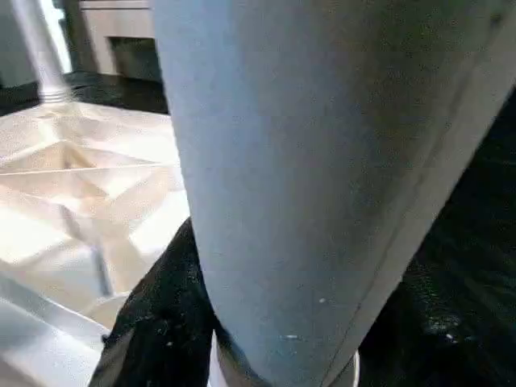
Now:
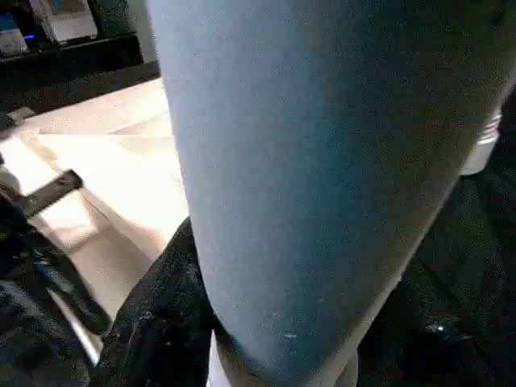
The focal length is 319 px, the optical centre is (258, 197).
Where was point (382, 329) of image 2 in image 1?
on the gripper
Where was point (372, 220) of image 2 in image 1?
on the gripper
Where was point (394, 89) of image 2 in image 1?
on the gripper
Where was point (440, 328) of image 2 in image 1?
on the gripper
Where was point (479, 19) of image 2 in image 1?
on the gripper
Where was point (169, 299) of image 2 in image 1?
on the gripper
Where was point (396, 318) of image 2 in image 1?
on the gripper
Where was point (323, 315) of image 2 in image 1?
on the gripper
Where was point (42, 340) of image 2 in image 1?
out of view
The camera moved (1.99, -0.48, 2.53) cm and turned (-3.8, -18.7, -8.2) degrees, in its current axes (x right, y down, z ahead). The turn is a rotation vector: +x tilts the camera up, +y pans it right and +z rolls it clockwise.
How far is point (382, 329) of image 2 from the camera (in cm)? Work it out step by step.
In image 1: it moves with the camera, so can't triangulate
Depth by eye ~ 7.3 cm
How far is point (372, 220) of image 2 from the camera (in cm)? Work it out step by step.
In image 1: it moves with the camera, so can't triangulate
Depth by eye ~ 4.7 cm
